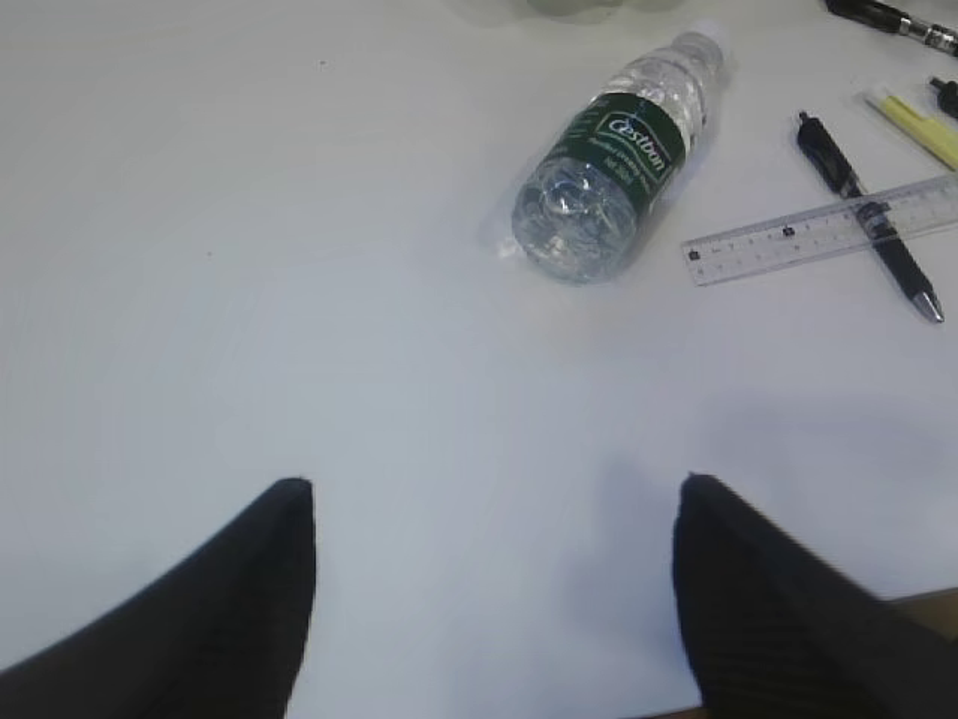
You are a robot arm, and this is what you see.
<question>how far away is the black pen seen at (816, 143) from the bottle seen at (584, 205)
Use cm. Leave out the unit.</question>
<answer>16.1</answer>
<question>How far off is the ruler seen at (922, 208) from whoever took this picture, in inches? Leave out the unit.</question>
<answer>15.4</answer>
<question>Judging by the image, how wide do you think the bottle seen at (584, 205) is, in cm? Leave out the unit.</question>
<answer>5.7</answer>
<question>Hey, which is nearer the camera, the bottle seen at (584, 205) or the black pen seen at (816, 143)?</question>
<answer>bottle</answer>
